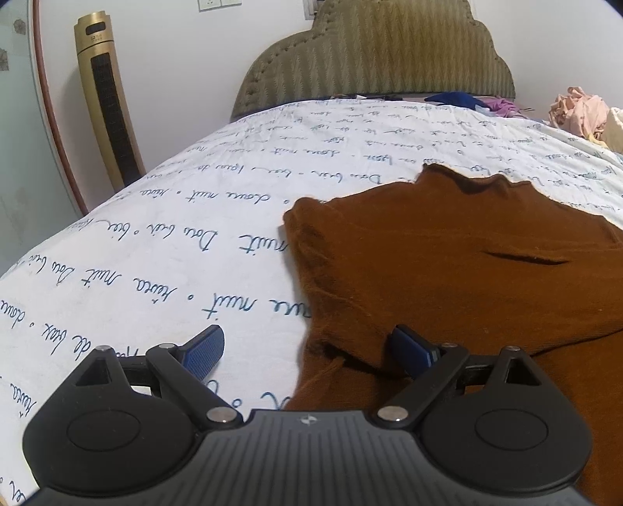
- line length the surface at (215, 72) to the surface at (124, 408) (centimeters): 121.1
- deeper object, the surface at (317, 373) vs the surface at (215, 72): surface at (215, 72)
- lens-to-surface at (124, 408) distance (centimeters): 5.3
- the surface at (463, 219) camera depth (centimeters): 24.0
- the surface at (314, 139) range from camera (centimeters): 43.5
